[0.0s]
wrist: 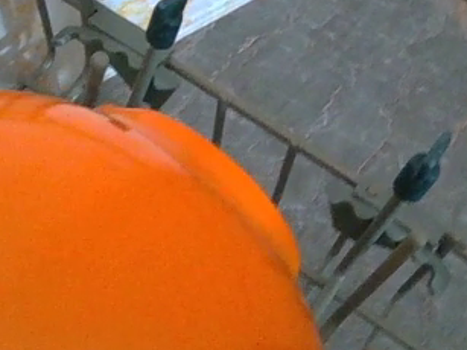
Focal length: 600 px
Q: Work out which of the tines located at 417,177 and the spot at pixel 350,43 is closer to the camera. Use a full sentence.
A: Looking at the tines located at 417,177 and the spot at pixel 350,43, what sits nearer the lens is the tines located at 417,177.
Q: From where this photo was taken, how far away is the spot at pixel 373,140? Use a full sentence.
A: The spot at pixel 373,140 sits 30.6 centimetres from the camera.
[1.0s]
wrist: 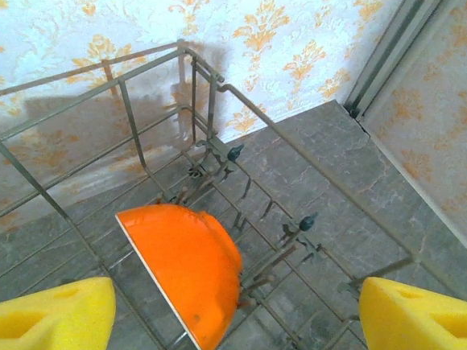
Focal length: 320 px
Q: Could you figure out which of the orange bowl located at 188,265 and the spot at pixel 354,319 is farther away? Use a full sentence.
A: Of the two, the orange bowl located at 188,265 and the spot at pixel 354,319, the farther is the spot at pixel 354,319.
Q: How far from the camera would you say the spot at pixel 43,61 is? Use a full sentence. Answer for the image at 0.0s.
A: The estimated depth of the spot at pixel 43,61 from the camera is 26.0 centimetres.
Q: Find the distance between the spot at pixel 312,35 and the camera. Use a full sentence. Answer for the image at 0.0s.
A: The spot at pixel 312,35 sits 34.3 centimetres from the camera.
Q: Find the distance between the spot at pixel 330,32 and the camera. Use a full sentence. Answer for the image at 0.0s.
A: The depth of the spot at pixel 330,32 is 34.7 centimetres.
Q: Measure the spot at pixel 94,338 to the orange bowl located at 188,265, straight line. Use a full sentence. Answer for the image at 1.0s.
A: The 3D distance between the spot at pixel 94,338 and the orange bowl located at 188,265 comes to 10.8 centimetres.
